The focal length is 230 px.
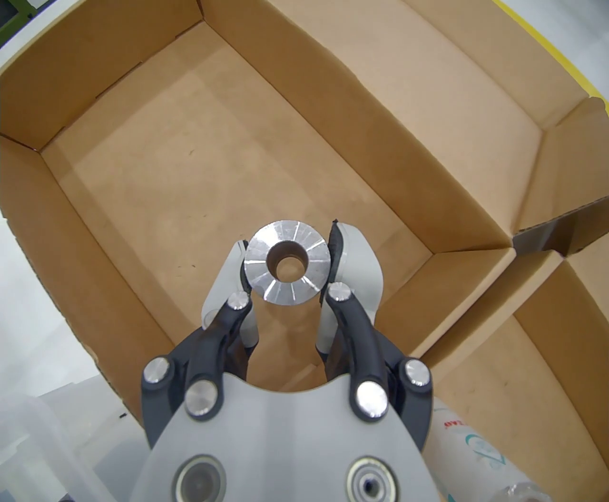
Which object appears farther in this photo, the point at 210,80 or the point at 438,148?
the point at 210,80

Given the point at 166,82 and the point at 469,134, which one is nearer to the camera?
the point at 469,134

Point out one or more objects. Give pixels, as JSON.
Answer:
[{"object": "silver metal ring", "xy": [308, 266]}]

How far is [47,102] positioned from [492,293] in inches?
13.79

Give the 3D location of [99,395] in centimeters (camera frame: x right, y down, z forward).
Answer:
(-15.5, 12.2, 17.3)

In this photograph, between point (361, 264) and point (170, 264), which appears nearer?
point (361, 264)

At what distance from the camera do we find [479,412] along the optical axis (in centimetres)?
16.2

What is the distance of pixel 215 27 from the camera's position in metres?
0.195

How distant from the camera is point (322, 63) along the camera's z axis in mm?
135

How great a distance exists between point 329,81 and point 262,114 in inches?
2.81

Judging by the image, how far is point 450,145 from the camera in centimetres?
12.3

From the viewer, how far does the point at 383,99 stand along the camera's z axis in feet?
0.405

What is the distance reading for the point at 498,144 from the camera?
0.469ft

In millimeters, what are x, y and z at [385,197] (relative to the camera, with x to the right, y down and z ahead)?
(72, -37, 176)

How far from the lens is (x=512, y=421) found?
0.160 meters

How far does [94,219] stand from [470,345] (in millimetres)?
275

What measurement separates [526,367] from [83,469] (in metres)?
0.376

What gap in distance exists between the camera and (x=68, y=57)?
15.8 centimetres
